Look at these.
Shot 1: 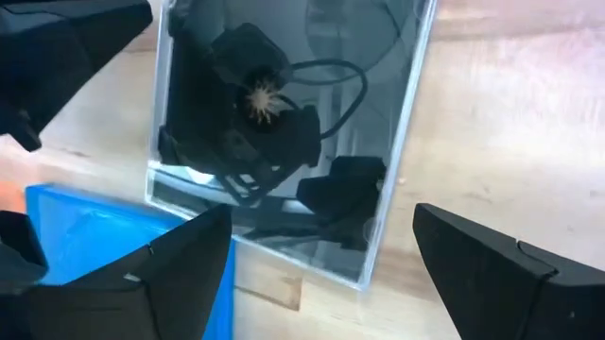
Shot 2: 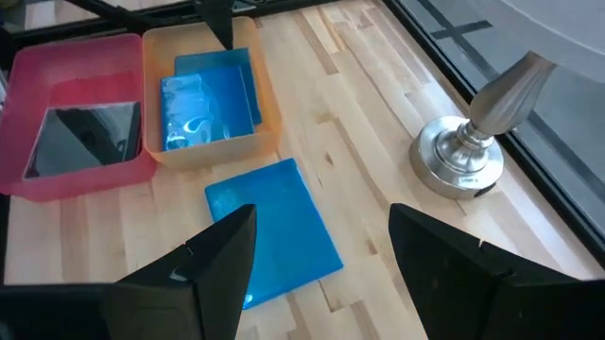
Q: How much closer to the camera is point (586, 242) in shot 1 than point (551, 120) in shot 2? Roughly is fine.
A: 1525mm
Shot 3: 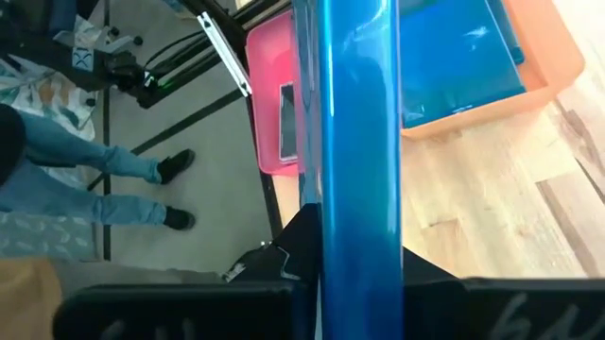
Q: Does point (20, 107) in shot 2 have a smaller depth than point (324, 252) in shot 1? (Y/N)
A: N
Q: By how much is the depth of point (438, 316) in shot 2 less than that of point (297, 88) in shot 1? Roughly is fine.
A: 57mm
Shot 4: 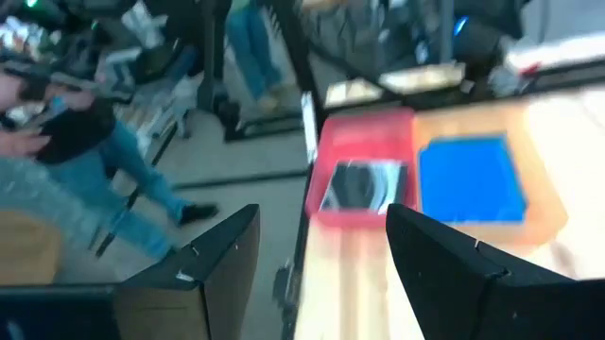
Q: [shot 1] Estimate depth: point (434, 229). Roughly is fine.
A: 93mm
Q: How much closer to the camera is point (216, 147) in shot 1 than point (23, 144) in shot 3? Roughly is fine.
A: 927mm
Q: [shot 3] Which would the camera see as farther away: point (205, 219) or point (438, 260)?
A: point (205, 219)
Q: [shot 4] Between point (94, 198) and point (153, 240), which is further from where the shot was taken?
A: point (153, 240)
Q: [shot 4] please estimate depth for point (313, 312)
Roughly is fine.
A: 475mm
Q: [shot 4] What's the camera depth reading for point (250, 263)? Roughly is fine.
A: 91mm
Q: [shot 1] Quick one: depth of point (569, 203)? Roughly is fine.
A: 101mm
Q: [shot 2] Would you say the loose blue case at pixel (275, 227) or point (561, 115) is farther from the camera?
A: point (561, 115)
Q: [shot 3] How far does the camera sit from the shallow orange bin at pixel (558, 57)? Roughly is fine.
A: 344mm
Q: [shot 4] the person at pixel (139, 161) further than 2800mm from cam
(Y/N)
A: N
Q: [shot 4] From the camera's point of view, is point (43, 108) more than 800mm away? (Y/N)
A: Y
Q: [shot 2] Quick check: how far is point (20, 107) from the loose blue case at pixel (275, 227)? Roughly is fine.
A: 413mm
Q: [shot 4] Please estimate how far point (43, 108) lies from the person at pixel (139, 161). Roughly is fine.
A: 494mm
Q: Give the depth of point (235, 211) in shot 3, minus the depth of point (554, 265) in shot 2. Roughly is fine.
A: 1160mm
